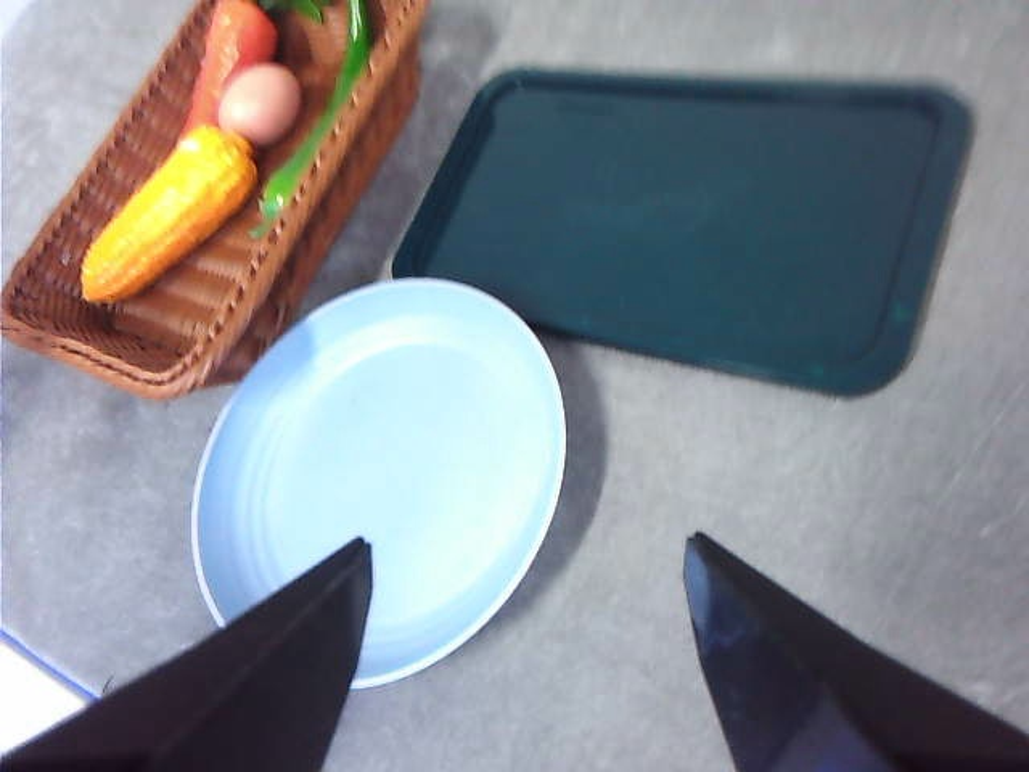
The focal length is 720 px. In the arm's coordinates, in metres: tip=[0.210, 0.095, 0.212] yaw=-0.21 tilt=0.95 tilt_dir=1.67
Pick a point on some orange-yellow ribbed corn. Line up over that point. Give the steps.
Orange-yellow ribbed corn: at (204, 180)
Where the gripper would land: (717, 691)
Error right in the picture ≈ -0.257 m
Error up in the picture ≈ 0.283 m
Picture right, in the arm's axes = (cos(yaw), sin(yaw)) = (cos(-0.21), sin(-0.21)) = (0.978, -0.208)
Picture up, in the arm's axes = (-sin(yaw), cos(yaw)) = (0.208, 0.978)
Move = error right × picture right + error up × picture up = -0.257 × (0.978, -0.208) + 0.283 × (0.208, 0.978) = (-0.192, 0.330) m
Goal = tip + move = (0.210, 0.095) + (-0.192, 0.330) = (0.018, 0.425) m
Length of the move = √((-0.192)² + 0.330²) = 0.382 m
Lined up already (within 0.02 m)? 0.382 ≥ 0.02, so no
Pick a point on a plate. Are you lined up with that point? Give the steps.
Plate: at (397, 425)
Where the gripper would land: (717, 691)
Error right in the picture ≈ -0.145 m
Error up in the picture ≈ 0.131 m
Picture right, in the arm's axes = (cos(yaw), sin(yaw)) = (cos(-0.21), sin(-0.21)) = (0.978, -0.208)
Picture up, in the arm's axes = (-sin(yaw), cos(yaw)) = (0.208, 0.978)
Move = error right × picture right + error up × picture up = -0.145 × (0.978, -0.208) + 0.131 × (0.208, 0.978) = (-0.115, 0.158) m
Goal = tip + move = (0.210, 0.095) + (-0.115, 0.158) = (0.095, 0.253) m
Length of the move = √((-0.115)² + 0.158²) = 0.195 m
Lined up (within 0.02 m)? 0.195 ≥ 0.02, so no
